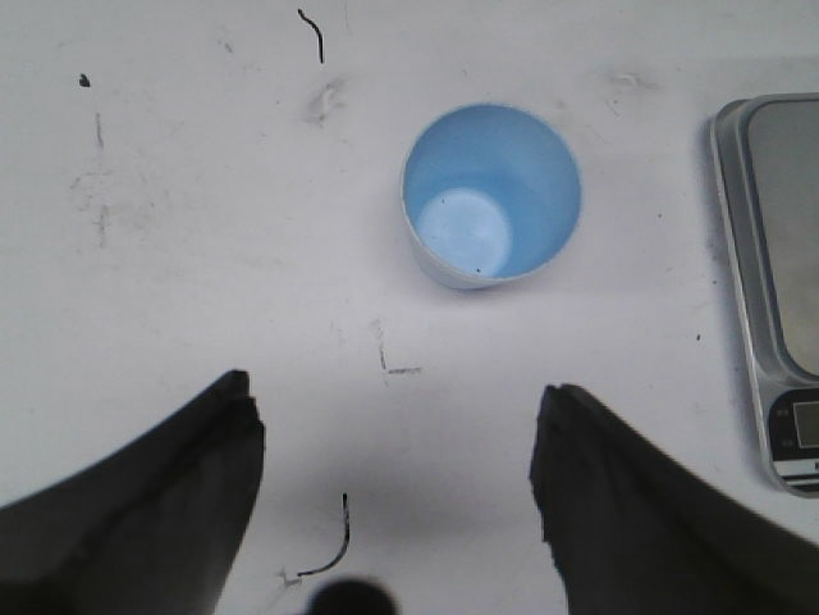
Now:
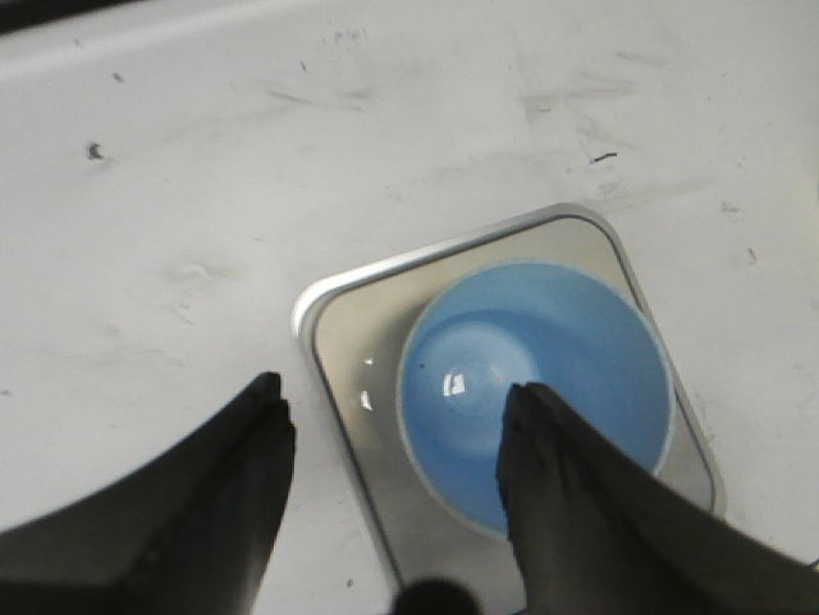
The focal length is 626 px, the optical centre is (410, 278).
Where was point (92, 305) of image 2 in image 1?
[554, 84]
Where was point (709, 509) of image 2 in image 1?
out of view
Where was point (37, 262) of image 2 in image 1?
[522, 44]
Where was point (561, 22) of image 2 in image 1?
out of view
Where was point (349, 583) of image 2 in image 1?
[703, 336]
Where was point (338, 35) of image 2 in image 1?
out of view
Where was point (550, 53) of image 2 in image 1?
out of view
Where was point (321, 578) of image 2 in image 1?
[683, 325]
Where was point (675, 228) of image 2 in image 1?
out of view
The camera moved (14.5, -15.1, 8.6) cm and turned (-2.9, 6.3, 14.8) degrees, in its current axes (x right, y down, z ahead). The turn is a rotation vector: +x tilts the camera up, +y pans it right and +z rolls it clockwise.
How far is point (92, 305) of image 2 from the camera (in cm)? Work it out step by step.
Same point in image 1: (554, 84)
Lens distortion: small
With the camera's turn undone = (554, 84) rotated by (2.9, -6.3, -14.8) degrees = (428, 30)
Shift in x = 428 - 92 = 336 px
Pixels from centre = 428 - 410 = 18 px
Depth = (focal length * move right - pixels from centre * move ahead) / shift = (626 * 14.5 - 18 * 8.6) / 336 = (9077 - 154.8) / 336 = 8922.2 / 336 = 26.6 cm
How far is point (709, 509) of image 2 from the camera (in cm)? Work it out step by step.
Same point in image 1: out of view, so can't triangulate
Depth by eye: about 25.5 cm
